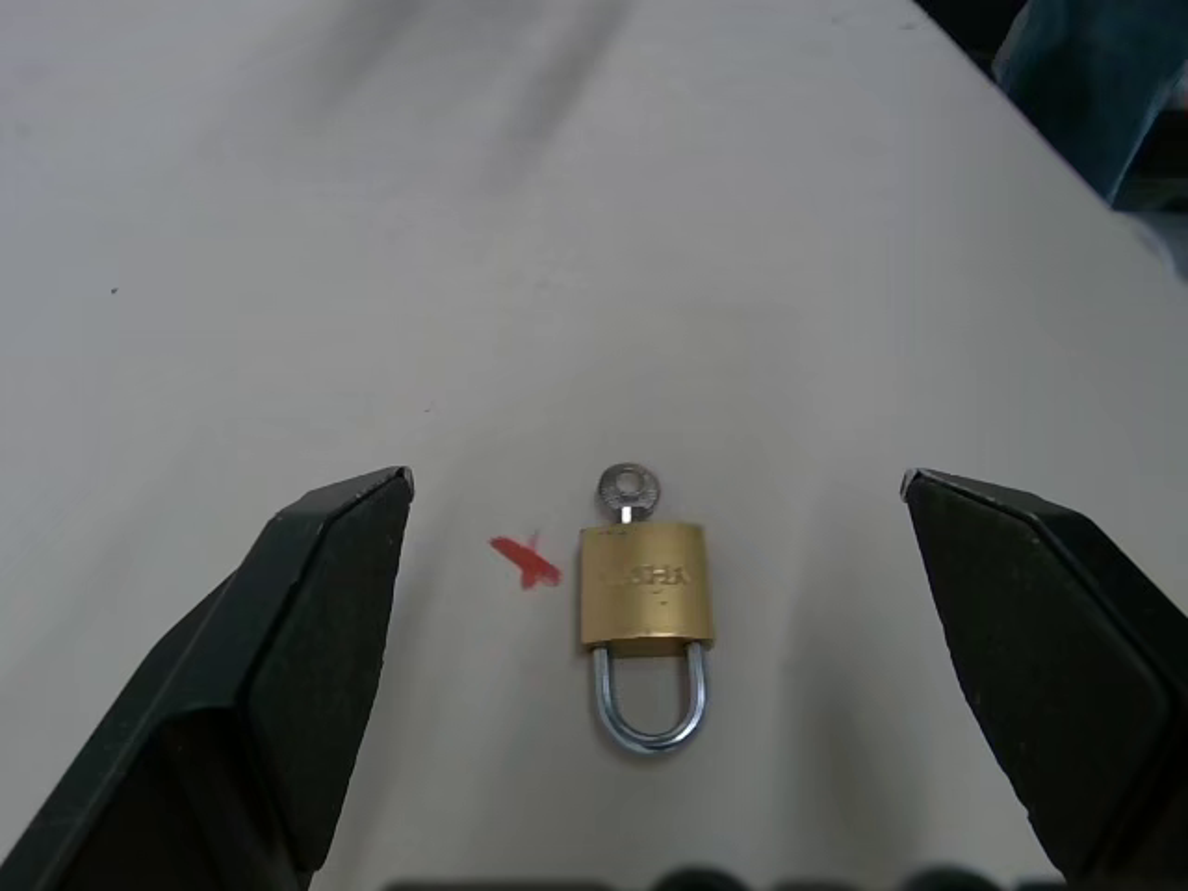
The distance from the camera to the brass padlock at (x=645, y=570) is 128mm.
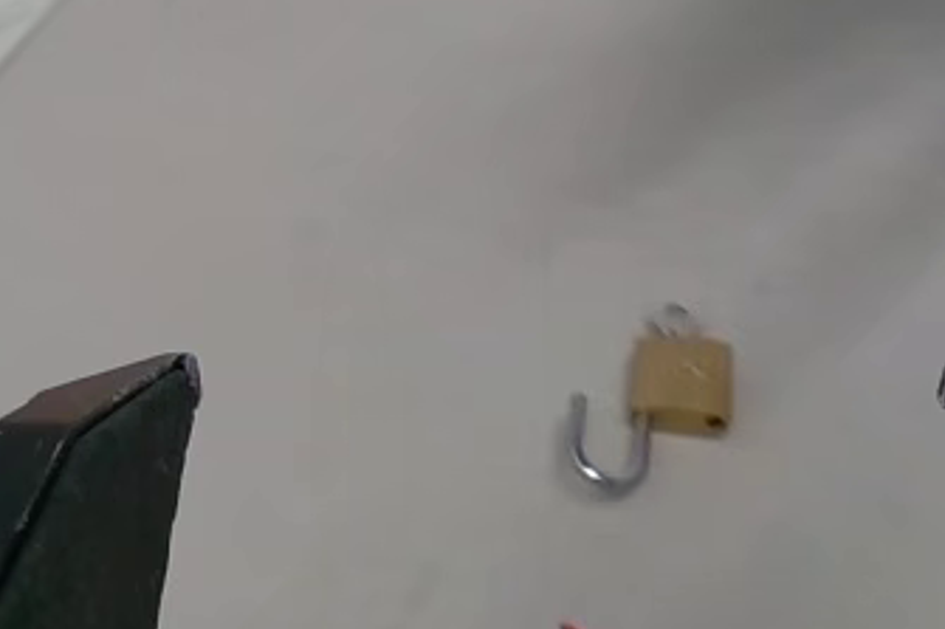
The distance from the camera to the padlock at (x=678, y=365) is 265mm.
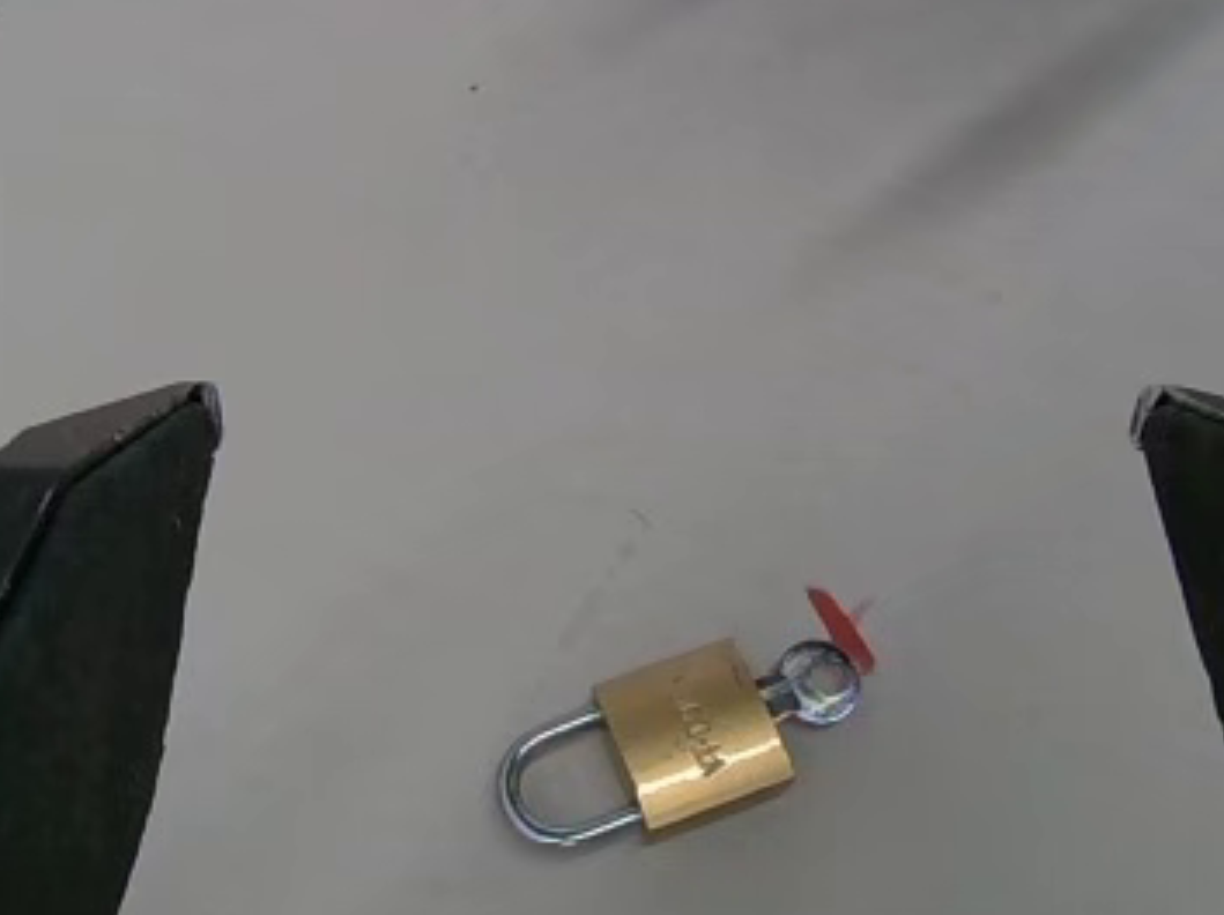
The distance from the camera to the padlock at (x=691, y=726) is 198mm.
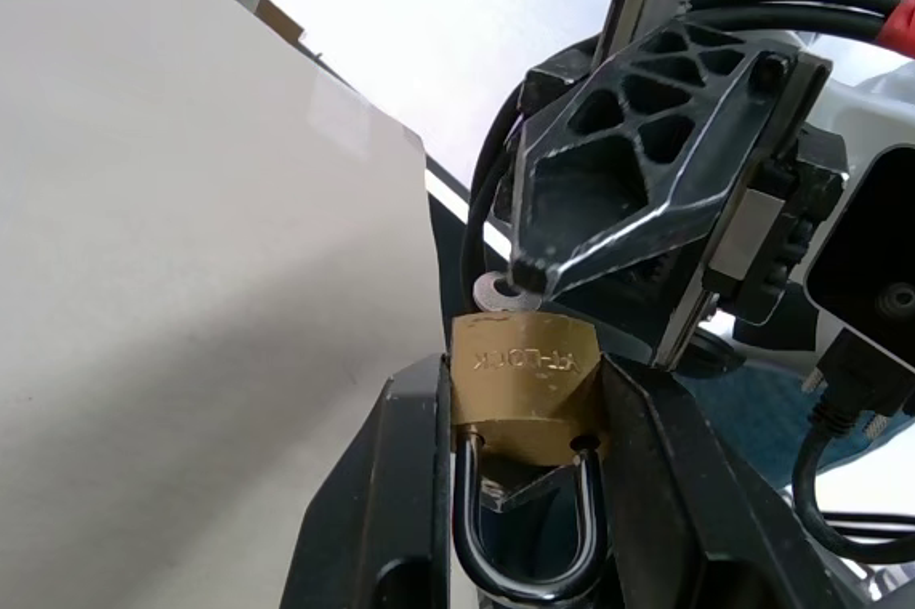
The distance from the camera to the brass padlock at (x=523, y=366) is 92mm.
